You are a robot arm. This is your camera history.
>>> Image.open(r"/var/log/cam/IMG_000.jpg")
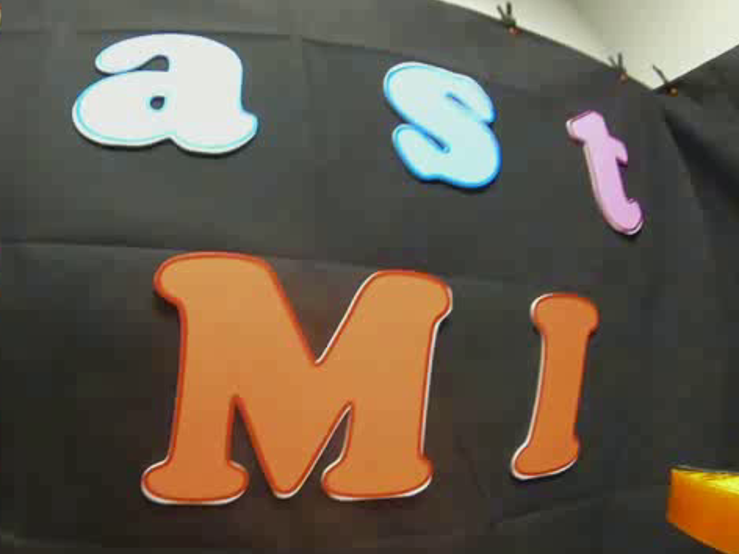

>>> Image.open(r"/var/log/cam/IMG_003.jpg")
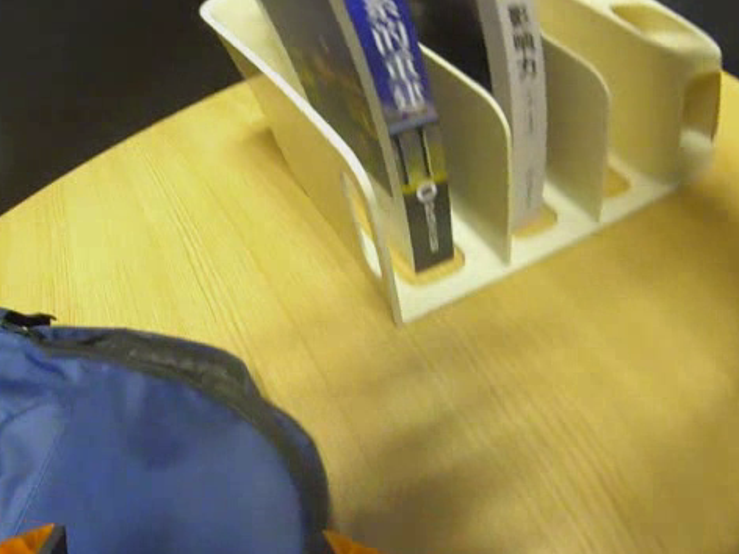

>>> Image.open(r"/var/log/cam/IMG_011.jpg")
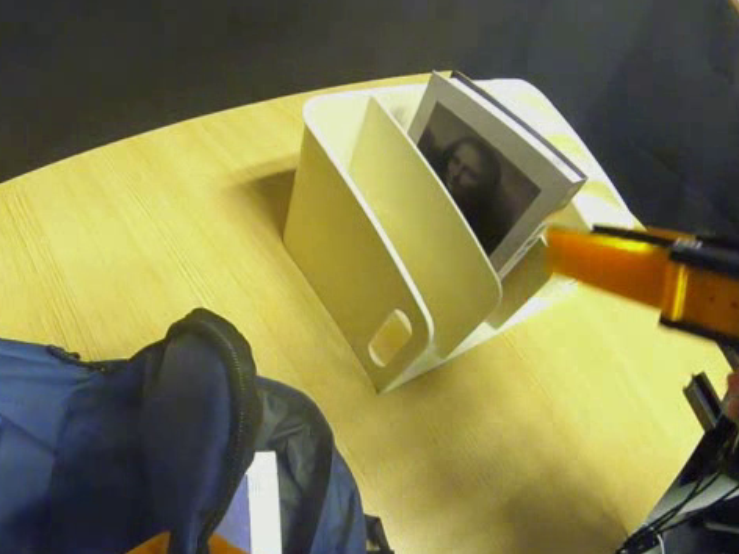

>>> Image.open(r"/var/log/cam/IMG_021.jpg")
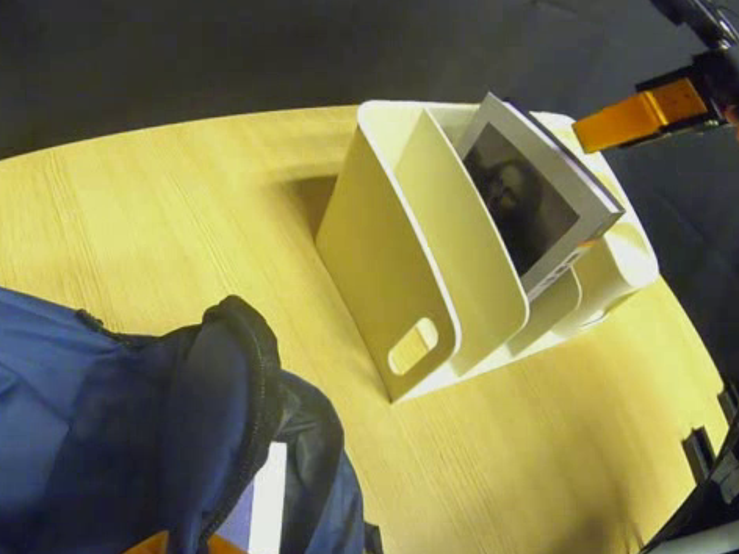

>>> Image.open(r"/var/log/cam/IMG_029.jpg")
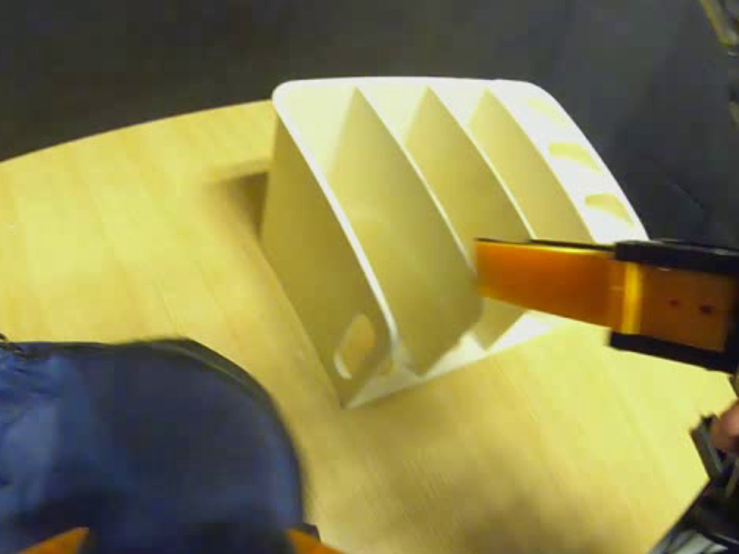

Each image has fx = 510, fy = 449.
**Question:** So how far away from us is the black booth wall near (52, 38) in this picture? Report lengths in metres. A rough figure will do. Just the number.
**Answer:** 0.37

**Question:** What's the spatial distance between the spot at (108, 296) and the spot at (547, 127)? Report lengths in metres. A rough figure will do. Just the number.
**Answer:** 0.52

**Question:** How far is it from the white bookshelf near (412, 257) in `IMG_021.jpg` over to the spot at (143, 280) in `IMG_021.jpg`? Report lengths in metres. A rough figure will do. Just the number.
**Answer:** 0.26

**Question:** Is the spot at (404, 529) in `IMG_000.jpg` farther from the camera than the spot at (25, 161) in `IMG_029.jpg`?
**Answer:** Yes

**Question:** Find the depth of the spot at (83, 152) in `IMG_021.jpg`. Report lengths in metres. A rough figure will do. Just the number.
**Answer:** 0.54

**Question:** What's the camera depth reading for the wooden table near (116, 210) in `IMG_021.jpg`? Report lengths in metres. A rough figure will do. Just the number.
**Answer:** 0.50

